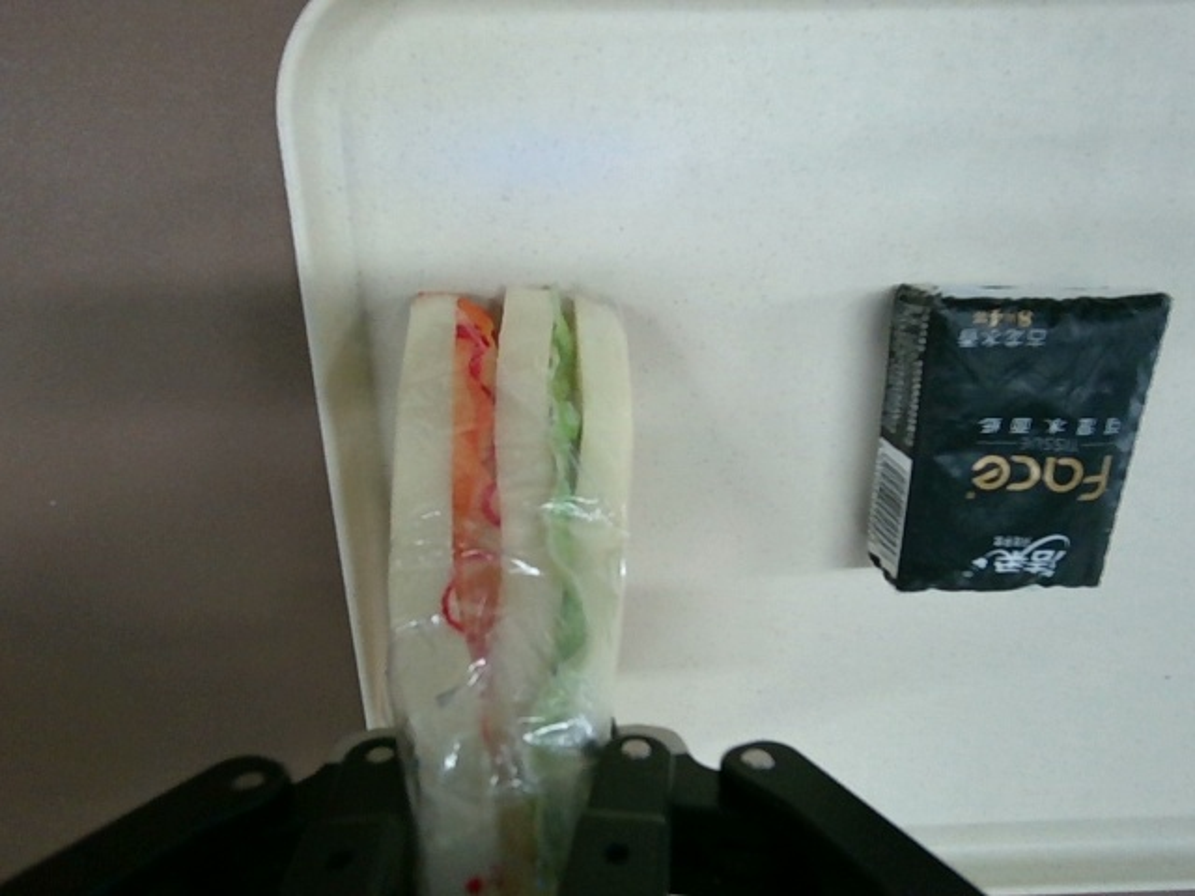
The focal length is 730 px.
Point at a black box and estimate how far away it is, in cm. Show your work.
Location: (1014, 392)
Edges: (1000, 588), (1033, 289)
Apparent size = √((1033 − 1000)² + (588 − 289)²) = 301 px
Real size ≈ 7.2 cm
Distance from the camera = focal length × real size ÷ apparent size = 730 × 7.2 ÷ 301 = 17.5 cm
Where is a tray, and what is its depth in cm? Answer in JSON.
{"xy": [732, 168], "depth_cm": 17.6}
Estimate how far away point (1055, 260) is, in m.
0.18
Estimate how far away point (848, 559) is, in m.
0.21
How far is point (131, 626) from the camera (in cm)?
21.3
